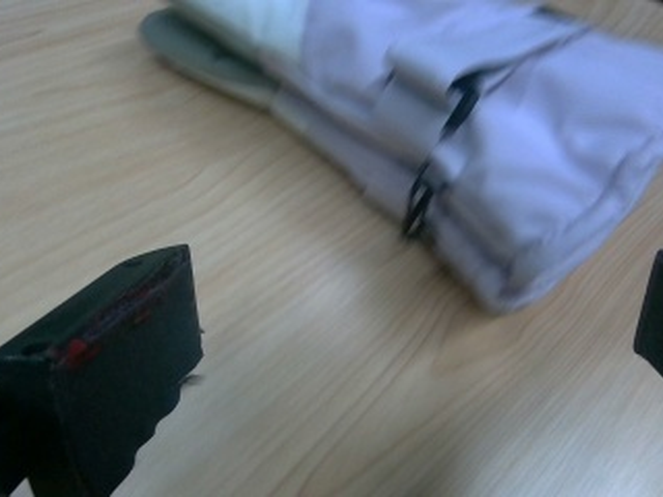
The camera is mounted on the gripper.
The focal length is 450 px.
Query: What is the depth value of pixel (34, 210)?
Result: Around 18.8 cm.
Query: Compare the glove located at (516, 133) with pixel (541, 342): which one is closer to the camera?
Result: The glove located at (516, 133) is nearer the lens.
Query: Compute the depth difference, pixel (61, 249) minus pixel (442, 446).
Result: Close to 4.2 cm.
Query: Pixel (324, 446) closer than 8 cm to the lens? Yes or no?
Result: No.
